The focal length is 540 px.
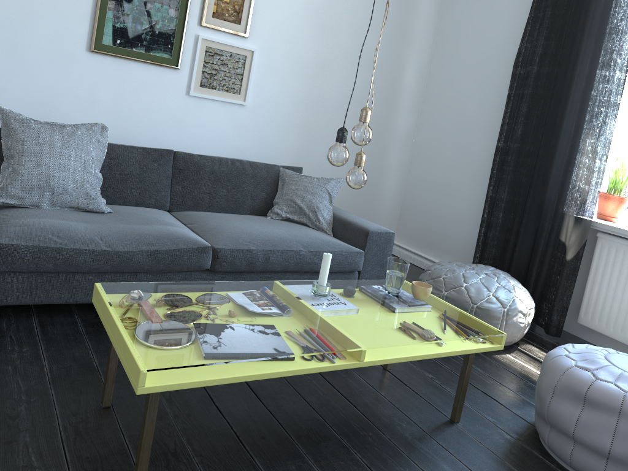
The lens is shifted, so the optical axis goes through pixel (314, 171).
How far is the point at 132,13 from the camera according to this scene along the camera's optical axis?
11.0 ft

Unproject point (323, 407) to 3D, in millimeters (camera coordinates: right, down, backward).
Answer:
(36, 904, -2065)

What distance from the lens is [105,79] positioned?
336 cm

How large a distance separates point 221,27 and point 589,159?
2510 mm

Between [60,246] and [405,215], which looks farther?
[405,215]

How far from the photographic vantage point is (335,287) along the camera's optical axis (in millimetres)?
11895

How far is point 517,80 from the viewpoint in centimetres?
379

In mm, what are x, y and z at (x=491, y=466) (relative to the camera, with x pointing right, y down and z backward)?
(621, 1033, -1888)

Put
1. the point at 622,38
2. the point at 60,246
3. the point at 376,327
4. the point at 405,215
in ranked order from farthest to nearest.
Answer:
the point at 376,327 > the point at 405,215 > the point at 622,38 > the point at 60,246

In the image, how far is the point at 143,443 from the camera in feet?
4.71

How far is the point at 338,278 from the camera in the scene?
313 centimetres

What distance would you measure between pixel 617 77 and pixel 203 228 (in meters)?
2.56

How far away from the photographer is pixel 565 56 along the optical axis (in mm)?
3492

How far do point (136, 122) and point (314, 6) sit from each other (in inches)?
61.5

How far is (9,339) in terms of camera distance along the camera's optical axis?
2.13m

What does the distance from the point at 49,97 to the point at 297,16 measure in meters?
1.78

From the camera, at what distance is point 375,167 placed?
4.62m

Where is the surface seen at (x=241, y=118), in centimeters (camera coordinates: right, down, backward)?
(-52, -38, -388)

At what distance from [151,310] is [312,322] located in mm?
3225

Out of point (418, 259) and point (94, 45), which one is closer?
point (94, 45)

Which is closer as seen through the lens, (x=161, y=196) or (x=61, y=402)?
(x=61, y=402)

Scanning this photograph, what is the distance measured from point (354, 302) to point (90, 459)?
32.2ft

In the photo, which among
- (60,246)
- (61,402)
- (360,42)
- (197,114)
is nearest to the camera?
(61,402)
